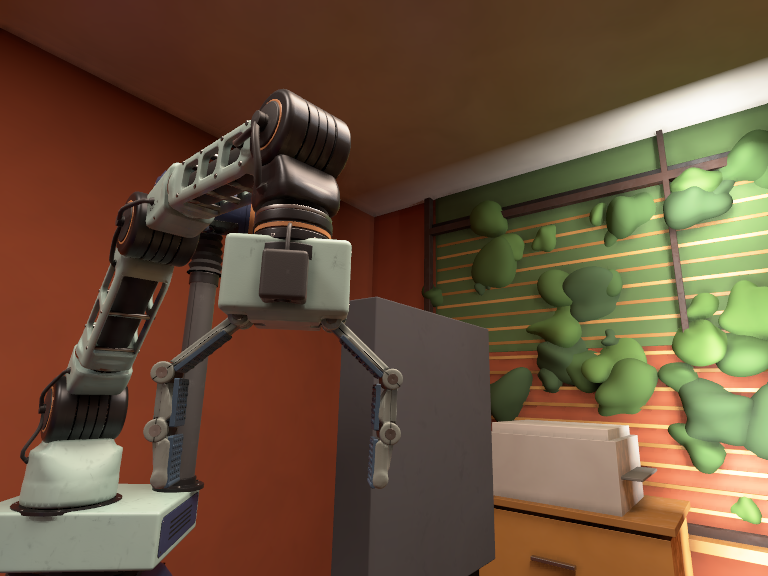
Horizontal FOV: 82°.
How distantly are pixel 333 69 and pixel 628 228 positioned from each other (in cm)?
179.3

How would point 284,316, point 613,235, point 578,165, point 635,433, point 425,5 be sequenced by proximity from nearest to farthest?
1. point 284,316
2. point 425,5
3. point 635,433
4. point 613,235
5. point 578,165

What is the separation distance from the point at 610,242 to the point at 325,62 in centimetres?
184.0

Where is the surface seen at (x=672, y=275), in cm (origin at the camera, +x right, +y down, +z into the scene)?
(153.6, -6.7, 236.3)

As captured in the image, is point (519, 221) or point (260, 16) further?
point (519, 221)

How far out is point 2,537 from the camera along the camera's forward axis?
0.639 meters

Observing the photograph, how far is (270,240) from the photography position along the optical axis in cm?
33.4

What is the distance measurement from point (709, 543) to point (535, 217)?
1.902 meters

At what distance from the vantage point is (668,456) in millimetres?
2226

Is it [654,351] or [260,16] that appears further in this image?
[654,351]

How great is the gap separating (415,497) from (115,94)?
241.1 centimetres

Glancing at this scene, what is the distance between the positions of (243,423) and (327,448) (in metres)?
0.724

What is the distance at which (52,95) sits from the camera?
2.022 meters

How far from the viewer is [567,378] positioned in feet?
8.336

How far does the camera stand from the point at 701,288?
2.272 metres

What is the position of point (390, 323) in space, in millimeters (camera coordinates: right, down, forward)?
(13, 71, 889)

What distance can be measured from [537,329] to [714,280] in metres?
0.913

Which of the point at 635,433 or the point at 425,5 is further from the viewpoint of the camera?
the point at 635,433

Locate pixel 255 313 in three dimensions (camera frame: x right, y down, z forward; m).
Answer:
(-0.094, 0.019, 0.324)

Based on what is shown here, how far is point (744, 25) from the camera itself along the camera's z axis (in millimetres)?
1795

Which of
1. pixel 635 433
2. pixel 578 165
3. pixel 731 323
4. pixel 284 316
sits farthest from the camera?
pixel 578 165

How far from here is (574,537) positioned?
181.3cm

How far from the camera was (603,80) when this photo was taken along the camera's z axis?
212.3 centimetres
